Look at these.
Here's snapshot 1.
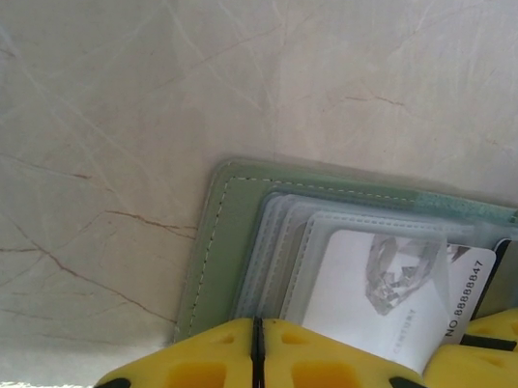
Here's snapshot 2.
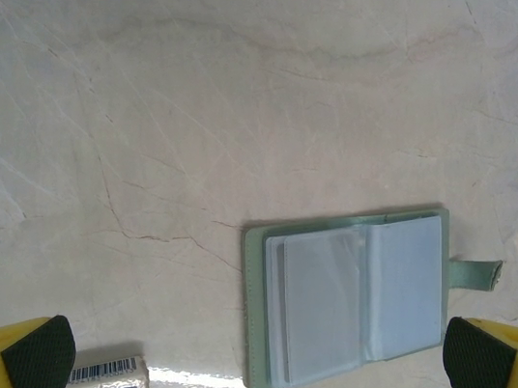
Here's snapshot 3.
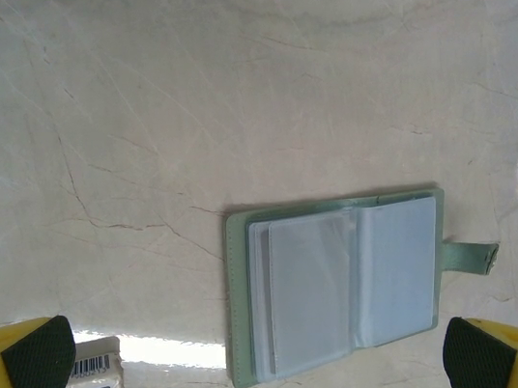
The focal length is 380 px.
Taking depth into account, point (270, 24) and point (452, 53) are 0.135m apart.
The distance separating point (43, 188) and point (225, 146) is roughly 0.089m.
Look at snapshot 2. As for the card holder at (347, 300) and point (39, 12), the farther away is the card holder at (347, 300).
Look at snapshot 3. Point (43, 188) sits 0.170m from the camera.
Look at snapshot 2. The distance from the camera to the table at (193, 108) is 0.208m.
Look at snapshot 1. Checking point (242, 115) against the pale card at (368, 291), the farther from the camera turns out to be the pale card at (368, 291).
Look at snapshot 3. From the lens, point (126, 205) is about 0.185m away.
